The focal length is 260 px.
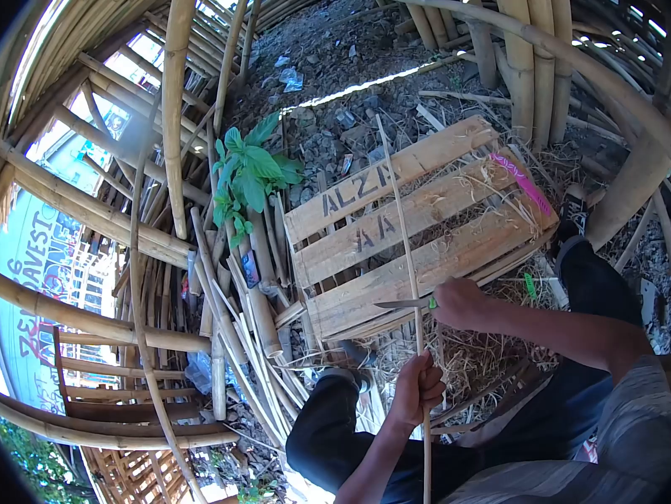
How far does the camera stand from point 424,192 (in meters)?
0.534

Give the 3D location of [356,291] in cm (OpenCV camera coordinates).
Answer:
(4.4, 8.4, 54.6)

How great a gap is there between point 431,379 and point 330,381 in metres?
0.398

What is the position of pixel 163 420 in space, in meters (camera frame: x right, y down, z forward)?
(-0.738, 0.710, 0.729)

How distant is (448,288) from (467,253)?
124 millimetres

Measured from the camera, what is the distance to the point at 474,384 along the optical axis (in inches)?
25.80

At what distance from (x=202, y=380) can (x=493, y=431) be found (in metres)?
1.448

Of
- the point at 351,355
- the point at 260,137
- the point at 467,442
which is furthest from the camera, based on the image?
the point at 260,137

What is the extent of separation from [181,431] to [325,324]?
0.998 metres

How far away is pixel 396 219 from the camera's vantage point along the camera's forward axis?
547 millimetres

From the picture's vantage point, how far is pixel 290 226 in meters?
0.671

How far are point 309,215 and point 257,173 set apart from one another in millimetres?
502

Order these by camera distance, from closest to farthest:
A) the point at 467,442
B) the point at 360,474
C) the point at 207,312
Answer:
the point at 360,474 < the point at 467,442 < the point at 207,312

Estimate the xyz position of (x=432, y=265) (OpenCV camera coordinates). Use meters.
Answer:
(0.194, 0.028, 0.489)

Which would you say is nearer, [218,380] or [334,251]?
[334,251]

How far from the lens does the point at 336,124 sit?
4.387ft

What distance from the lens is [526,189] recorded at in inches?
16.60

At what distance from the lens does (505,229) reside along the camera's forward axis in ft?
1.431

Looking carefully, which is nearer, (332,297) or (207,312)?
(332,297)

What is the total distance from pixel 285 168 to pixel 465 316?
3.313 ft

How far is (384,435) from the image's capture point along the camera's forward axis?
30.6cm

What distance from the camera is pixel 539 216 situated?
1.332ft

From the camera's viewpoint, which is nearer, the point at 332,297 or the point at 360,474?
the point at 360,474
